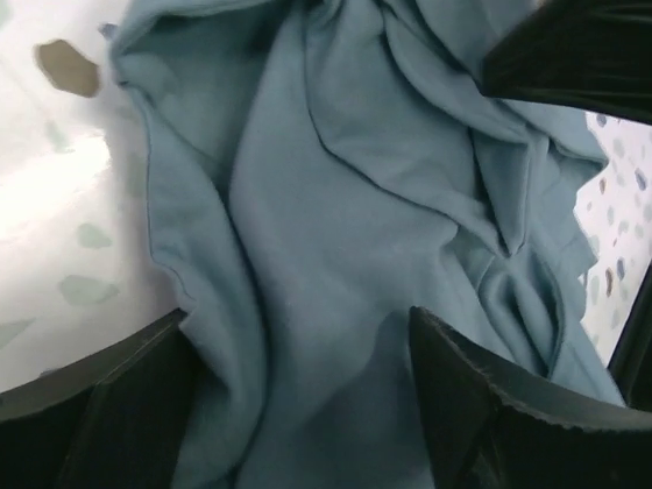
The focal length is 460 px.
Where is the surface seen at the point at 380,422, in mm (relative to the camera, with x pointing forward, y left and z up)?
(134, -16, -52)

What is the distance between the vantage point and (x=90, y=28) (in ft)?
0.466

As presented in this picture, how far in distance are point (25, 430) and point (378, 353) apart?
9.8 centimetres

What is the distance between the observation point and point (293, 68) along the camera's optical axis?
146 mm

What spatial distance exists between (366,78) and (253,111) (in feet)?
0.139

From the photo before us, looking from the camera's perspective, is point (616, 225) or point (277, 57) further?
point (616, 225)

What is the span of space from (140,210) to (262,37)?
0.231 feet

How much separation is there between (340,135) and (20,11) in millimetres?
102

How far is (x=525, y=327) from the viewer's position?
19.2 centimetres

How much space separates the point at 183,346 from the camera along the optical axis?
0.127 m

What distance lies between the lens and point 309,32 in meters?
0.146

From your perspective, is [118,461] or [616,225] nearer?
[118,461]

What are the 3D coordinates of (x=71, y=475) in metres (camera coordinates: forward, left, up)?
(0.073, 0.041, -0.037)

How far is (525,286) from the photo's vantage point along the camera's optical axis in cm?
18.8

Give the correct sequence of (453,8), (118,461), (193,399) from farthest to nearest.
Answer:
1. (453,8)
2. (193,399)
3. (118,461)

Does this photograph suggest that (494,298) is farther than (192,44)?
Yes

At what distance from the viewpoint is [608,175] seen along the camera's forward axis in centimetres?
33.5

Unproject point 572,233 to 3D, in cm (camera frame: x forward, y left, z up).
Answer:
(28.4, -15.6, 0.7)

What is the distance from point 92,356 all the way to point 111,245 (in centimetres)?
5.0

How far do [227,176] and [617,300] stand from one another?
12.18 inches

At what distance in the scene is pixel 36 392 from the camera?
7.9 centimetres

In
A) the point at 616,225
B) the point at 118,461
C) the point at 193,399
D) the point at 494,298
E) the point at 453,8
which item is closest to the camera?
the point at 118,461

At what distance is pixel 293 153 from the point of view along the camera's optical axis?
0.146m
